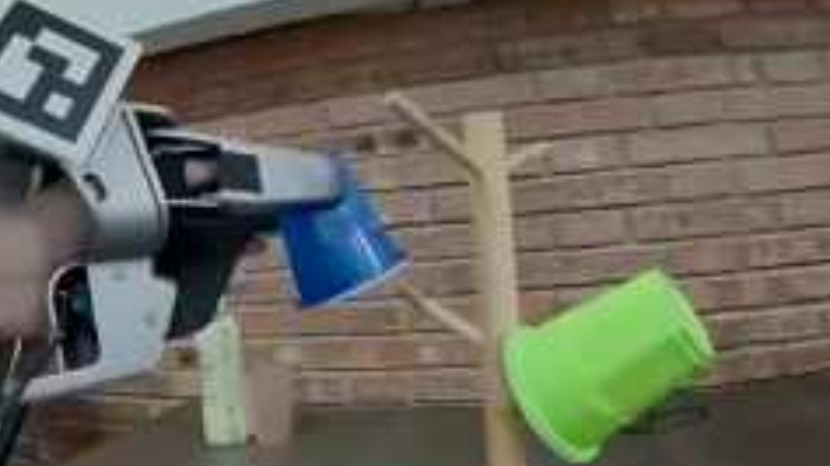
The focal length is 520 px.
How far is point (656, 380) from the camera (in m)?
0.210
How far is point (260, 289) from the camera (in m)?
0.919
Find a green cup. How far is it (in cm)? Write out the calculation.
Pixel: (618, 352)
Opposite edges: (527, 416), (679, 292)
Apparent span = sqrt((679 - 527)^2 + (416 - 292)^2) = 196 px
Physical span ≈ 8.6 cm
Depth = focal length * physical span / apparent span = 520 * 8.6 / 196 = 22.8 cm
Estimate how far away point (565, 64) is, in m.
0.820
